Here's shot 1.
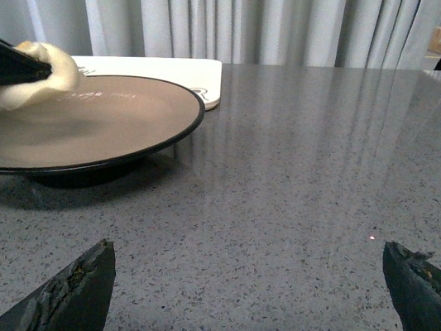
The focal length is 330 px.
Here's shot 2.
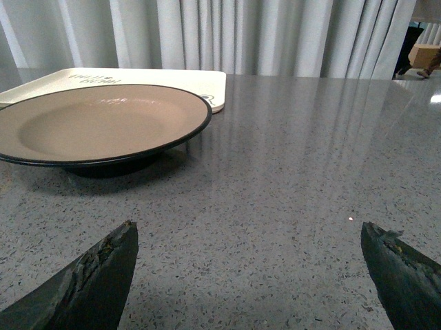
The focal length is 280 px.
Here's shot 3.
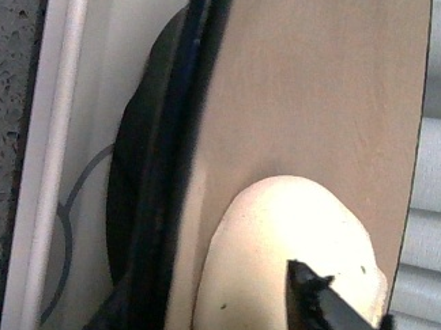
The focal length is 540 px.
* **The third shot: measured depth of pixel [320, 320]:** 3.5 inches.
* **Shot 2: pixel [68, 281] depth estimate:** 2.7 inches.
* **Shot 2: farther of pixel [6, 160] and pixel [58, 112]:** Pixel [58, 112].
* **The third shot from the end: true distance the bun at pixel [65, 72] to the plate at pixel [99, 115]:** 3.8 inches.
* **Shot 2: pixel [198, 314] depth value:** 6.0 inches.
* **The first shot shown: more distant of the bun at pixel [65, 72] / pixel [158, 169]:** Pixel [158, 169].
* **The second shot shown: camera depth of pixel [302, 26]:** 26.0 inches.
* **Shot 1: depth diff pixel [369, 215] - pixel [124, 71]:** -13.8 inches.
